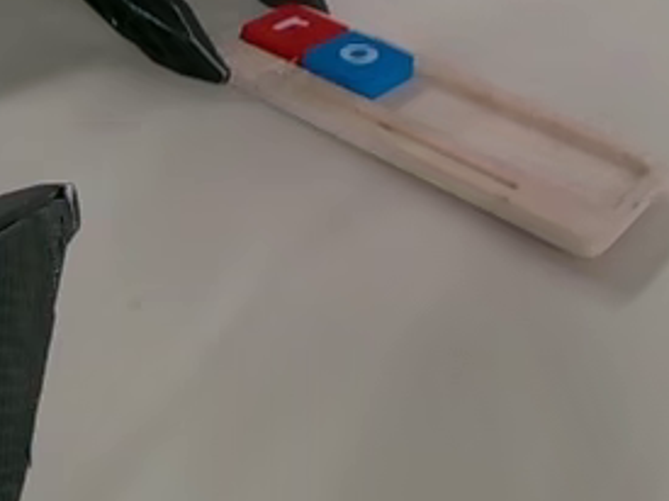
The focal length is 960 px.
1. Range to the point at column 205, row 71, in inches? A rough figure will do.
14 in
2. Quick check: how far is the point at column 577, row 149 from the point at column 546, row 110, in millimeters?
21 mm
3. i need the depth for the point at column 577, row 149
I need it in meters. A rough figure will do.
0.33 m
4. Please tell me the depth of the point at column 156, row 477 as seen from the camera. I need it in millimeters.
222 mm
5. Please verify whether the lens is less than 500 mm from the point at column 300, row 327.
yes
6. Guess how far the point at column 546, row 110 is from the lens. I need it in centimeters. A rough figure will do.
34 cm
